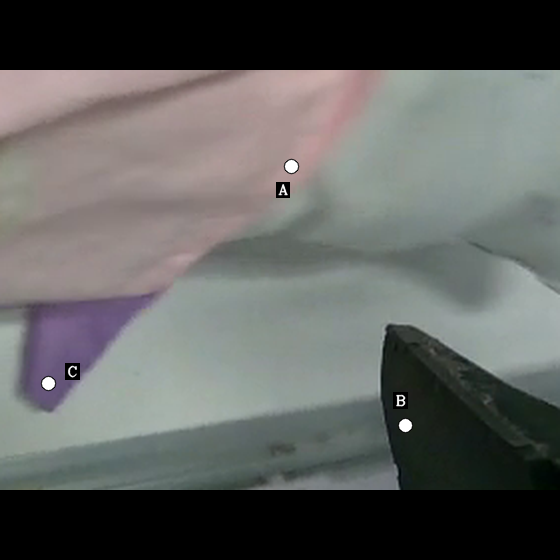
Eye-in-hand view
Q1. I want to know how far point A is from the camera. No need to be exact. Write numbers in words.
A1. Twenty-nine centimetres.

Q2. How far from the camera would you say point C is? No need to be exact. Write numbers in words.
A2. Thirty-nine centimetres.

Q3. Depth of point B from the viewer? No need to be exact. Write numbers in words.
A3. Fourteen centimetres.

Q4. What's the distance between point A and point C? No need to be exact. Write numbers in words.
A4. Nineteen centimetres.

